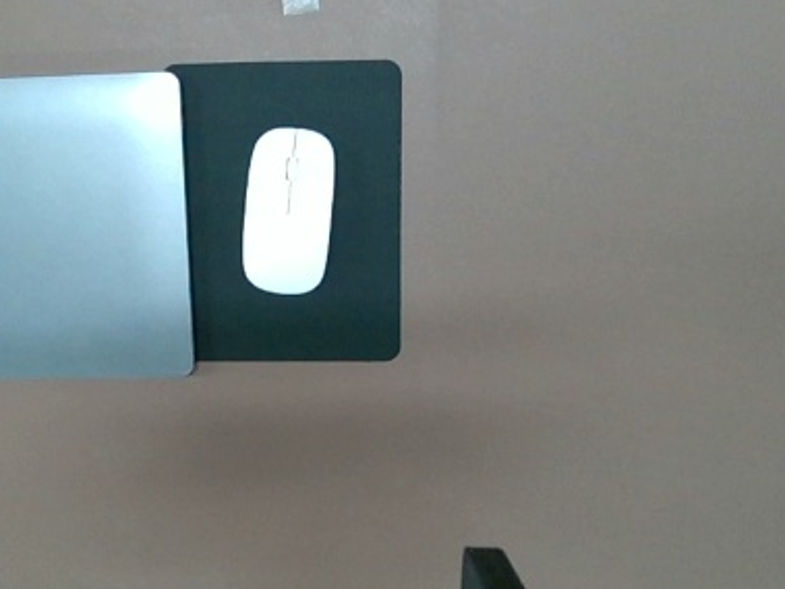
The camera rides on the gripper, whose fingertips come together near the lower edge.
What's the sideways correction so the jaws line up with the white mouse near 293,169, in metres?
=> Right 0.020 metres
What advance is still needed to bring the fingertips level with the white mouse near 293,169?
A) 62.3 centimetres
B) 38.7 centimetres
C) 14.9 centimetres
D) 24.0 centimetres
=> B
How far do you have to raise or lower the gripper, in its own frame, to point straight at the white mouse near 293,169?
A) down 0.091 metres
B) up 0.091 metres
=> B
